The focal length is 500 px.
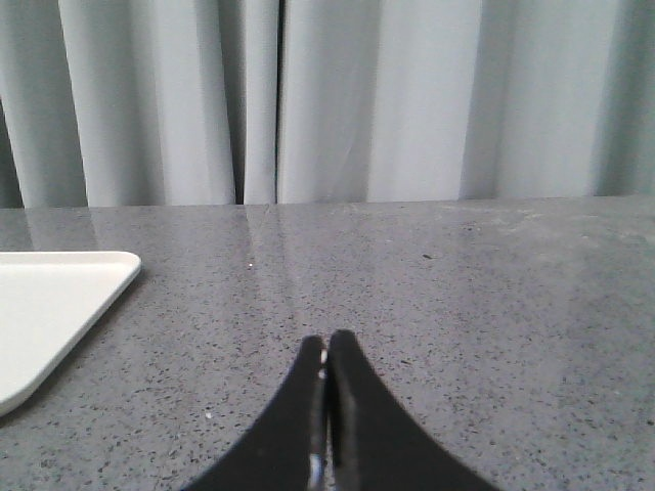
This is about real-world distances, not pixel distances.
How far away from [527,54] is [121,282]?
54.6 cm

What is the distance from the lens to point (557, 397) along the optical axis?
10.89 inches

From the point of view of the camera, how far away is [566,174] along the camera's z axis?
66.2cm

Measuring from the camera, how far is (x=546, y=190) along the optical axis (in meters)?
0.679

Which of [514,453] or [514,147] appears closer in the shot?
[514,453]

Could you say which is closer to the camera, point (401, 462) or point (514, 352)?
point (401, 462)

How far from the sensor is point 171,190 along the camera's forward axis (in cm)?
66.5

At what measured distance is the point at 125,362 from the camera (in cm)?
31.4

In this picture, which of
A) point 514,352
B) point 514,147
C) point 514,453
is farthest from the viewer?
point 514,147

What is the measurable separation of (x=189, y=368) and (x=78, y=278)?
0.177 meters

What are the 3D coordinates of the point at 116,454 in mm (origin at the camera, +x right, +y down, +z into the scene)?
(-99, 105, 242)

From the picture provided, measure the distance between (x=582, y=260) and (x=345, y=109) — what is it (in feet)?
1.096

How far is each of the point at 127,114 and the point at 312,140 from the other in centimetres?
23.6

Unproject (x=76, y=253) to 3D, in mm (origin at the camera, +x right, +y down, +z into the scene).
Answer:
(-219, 17, 448)

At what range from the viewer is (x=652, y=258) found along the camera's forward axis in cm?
45.7

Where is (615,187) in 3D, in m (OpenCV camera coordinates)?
(0.389, -0.062, 0.679)

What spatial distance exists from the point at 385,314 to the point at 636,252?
269 mm

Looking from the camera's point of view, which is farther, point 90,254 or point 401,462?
point 90,254

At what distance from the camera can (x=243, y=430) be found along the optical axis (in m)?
0.256

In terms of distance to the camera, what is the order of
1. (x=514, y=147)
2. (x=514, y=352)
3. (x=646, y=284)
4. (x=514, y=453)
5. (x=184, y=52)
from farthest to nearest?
1. (x=514, y=147)
2. (x=184, y=52)
3. (x=646, y=284)
4. (x=514, y=352)
5. (x=514, y=453)

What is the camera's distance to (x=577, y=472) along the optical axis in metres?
0.227

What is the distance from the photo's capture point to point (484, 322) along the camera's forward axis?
0.354 meters

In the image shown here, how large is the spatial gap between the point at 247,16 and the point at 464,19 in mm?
248
